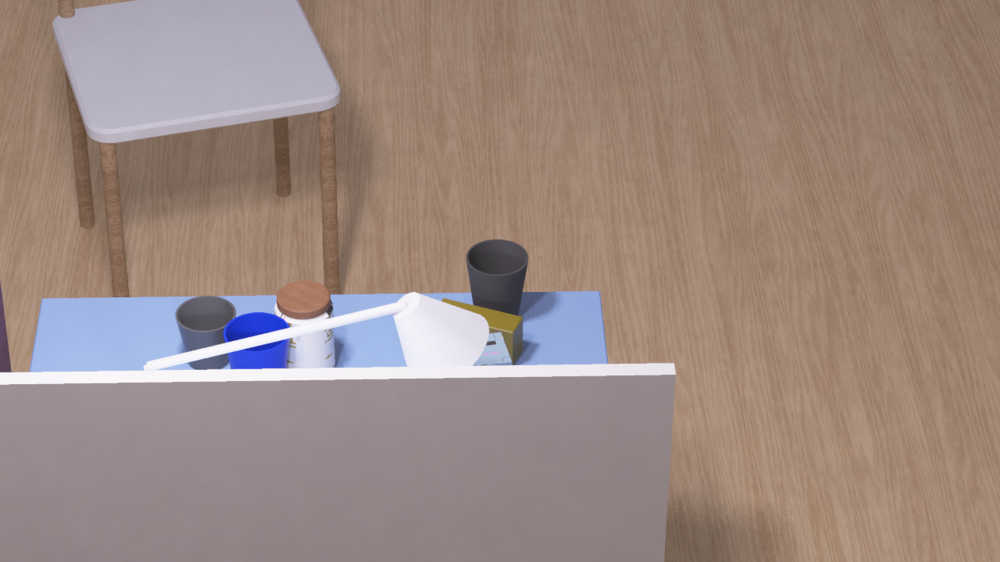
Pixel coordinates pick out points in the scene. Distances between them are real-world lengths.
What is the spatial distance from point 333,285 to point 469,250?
1.14m

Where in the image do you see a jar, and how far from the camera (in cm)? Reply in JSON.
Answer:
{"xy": [305, 310], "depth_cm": 357.6}

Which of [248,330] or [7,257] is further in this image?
[7,257]

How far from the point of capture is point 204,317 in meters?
3.69

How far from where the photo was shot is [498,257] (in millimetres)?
3763

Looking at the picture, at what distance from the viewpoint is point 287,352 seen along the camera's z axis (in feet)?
11.71

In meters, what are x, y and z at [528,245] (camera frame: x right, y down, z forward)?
(0.053, -0.067, 5.047)

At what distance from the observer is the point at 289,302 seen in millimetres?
3590

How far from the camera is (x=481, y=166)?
5.26 metres

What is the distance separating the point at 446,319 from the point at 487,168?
6.685 ft

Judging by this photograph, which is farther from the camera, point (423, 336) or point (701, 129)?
point (701, 129)

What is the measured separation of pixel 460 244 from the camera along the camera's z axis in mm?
5046

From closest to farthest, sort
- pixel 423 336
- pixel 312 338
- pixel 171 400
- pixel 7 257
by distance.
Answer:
pixel 171 400 < pixel 423 336 < pixel 312 338 < pixel 7 257

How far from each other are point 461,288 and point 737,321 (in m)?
0.51

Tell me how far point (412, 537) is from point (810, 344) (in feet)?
6.32

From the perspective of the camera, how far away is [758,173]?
525.0 centimetres

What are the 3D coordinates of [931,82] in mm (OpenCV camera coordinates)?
(886, -408, 5528)

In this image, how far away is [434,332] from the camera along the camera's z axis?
322.7cm
